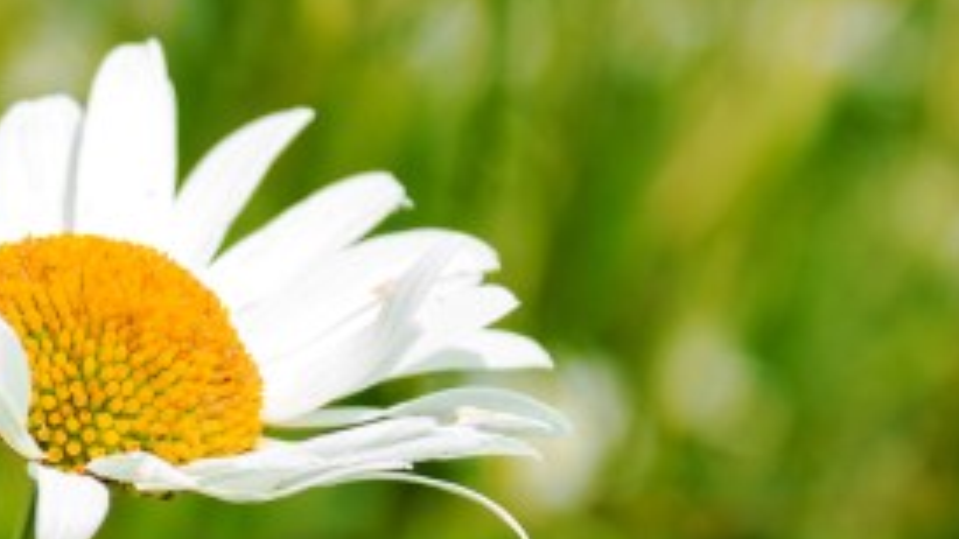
The white petal seen at <127, 148> — how wide is it in reality? Reply in plain English.
Answer: That'd be about 0.006 metres.
Guess how far the daisy flower seen at <124, 295> is from the lens. Reply in plain English.
Answer: It's roughly 0.215 metres from the lens.
What distance separates the white petal seen at <127, 148> from the camera? Reply in plain English.
Answer: It's about 0.231 metres away.
